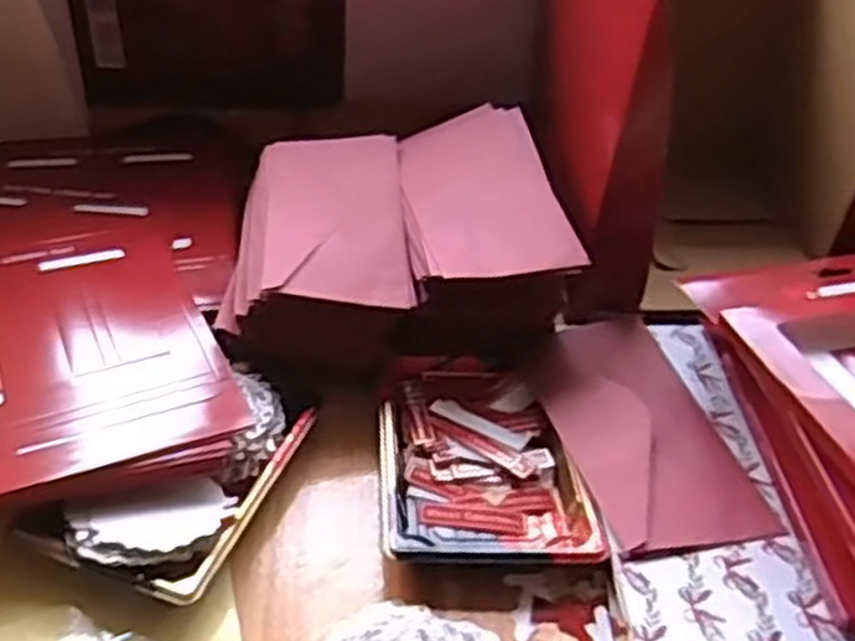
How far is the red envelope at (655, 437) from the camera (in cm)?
54.2
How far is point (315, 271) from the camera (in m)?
0.606
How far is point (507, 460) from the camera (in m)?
0.526
